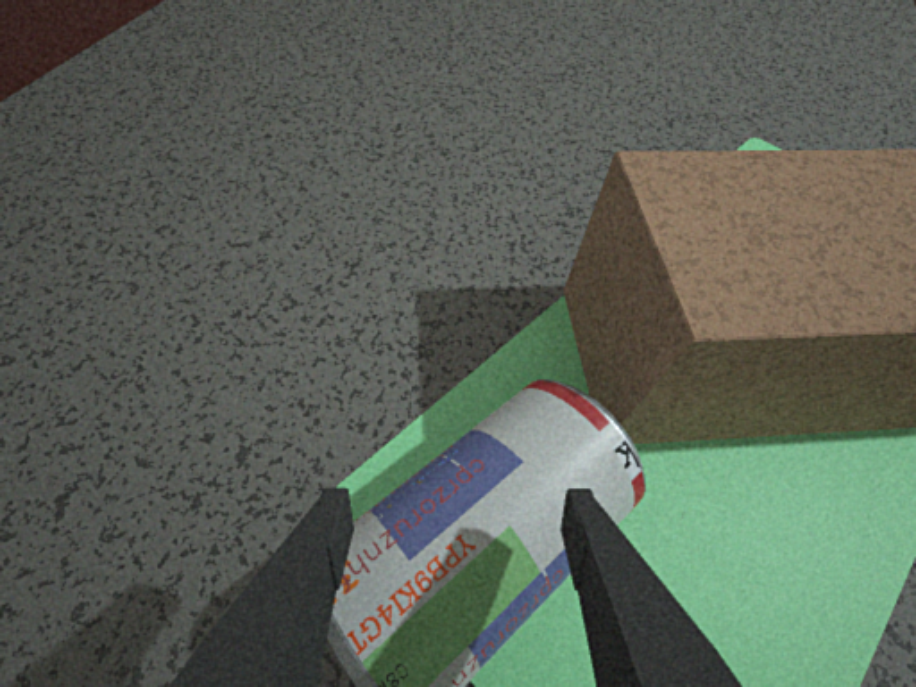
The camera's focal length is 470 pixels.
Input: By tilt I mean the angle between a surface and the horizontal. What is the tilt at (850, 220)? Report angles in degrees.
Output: 0 deg.
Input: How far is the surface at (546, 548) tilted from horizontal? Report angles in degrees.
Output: 38 deg.
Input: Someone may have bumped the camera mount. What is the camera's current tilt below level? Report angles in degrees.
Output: 57 deg.
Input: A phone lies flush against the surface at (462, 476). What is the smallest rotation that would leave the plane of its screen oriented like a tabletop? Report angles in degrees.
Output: 28 deg.
